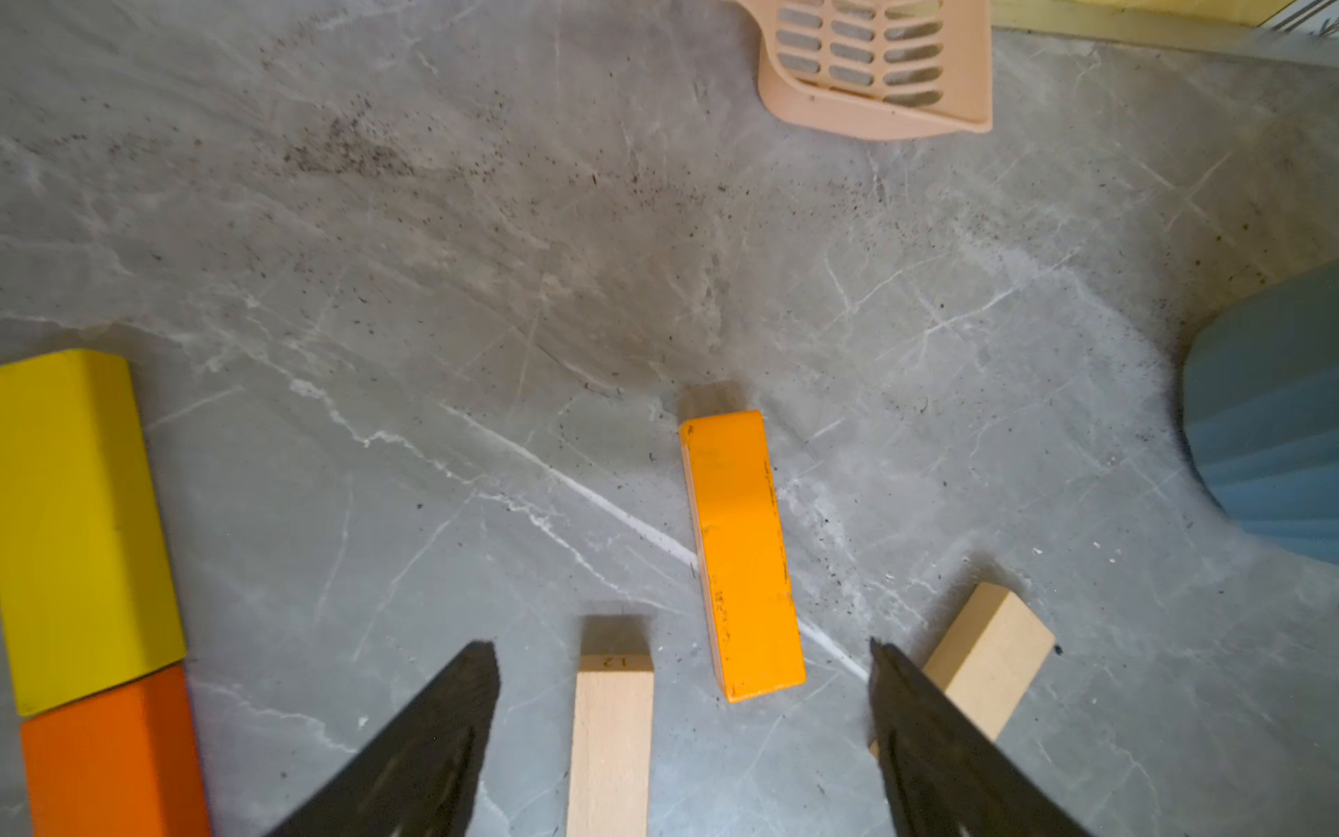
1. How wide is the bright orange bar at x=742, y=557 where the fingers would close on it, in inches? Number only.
1.2
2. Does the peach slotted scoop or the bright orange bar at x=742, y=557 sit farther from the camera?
peach slotted scoop
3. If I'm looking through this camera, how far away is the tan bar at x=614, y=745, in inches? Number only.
5.7
